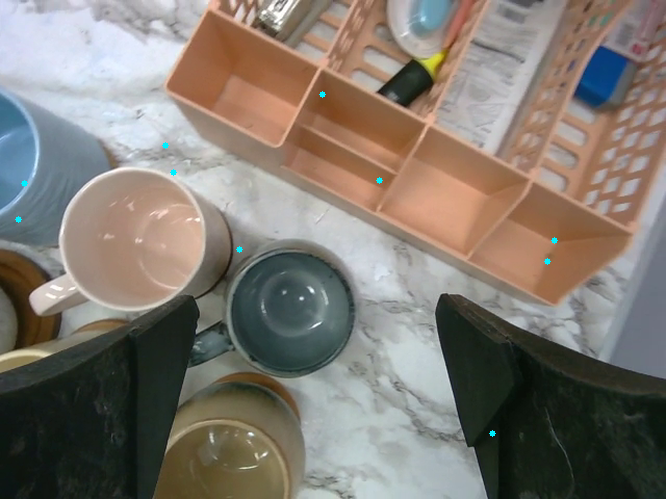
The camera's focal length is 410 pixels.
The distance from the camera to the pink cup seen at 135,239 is 318 mm.
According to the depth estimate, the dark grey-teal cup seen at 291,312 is 335 mm from the camera.
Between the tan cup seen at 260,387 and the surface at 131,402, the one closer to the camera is the surface at 131,402.
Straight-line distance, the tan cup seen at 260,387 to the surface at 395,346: 121 mm.
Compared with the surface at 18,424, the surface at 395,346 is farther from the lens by 287 mm.
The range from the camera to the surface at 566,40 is 336 mm.
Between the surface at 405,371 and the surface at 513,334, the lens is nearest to the surface at 513,334.
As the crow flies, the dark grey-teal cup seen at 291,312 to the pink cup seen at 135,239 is 135 mm.
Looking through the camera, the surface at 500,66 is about 351 mm away.
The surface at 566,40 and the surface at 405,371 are 308 mm apart.
